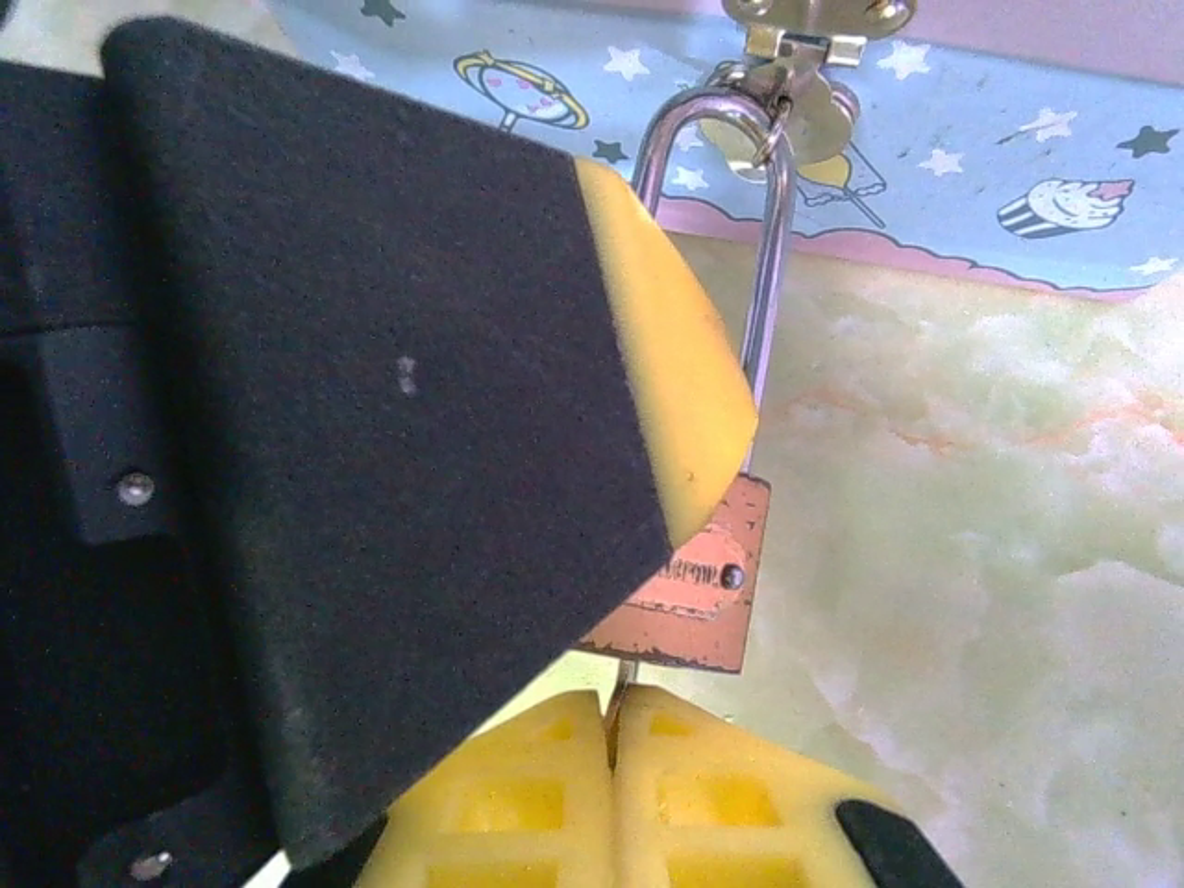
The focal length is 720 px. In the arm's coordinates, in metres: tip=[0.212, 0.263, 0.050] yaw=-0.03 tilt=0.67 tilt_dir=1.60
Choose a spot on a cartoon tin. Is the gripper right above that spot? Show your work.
Cartoon tin: pixel (962, 167)
Where the gripper would land: (620, 695)
Offset right in the picture ~ 0.057 m
Offset up in the picture ~ 0.082 m
Picture right, in the arm's axes = (cos(yaw), sin(yaw)) = (cos(-0.03), sin(-0.03)) = (1.000, -0.030)
Picture up, in the arm's axes = (-sin(yaw), cos(yaw)) = (0.030, 1.000)
Move = offset right * picture right + offset up * picture up = 0.057 * (1.000, -0.030) + 0.082 * (0.030, 1.000) = (0.059, 0.080) m
Goal = tip + move = (0.212, 0.263) + (0.059, 0.080) = (0.271, 0.343) m
Distance to move = sqrt(0.059**2 + 0.080**2) = 0.099 m
Lined up (within 0.02 m)? 0.099 >= 0.02, so no
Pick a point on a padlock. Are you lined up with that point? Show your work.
Padlock: pixel (689, 579)
Where the gripper would land: (620, 695)
Offset right in the picture ~ 0.009 m
Offset up in the picture ~ 0.018 m
Picture right, in the arm's axes = (cos(yaw), sin(yaw)) = (cos(-0.03), sin(-0.03)) = (1.000, -0.030)
Picture up, in the arm's axes = (-sin(yaw), cos(yaw)) = (0.030, 1.000)
Move = offset right * picture right + offset up * picture up = 0.009 * (1.000, -0.030) + 0.018 * (0.030, 1.000) = (0.010, 0.018) m
Goal = tip + move = (0.212, 0.263) + (0.010, 0.018) = (0.222, 0.281) m
Distance to move = sqrt(0.010**2 + 0.018**2) = 0.021 m
Lined up (within 0.02 m)? 0.021 >= 0.02, so no
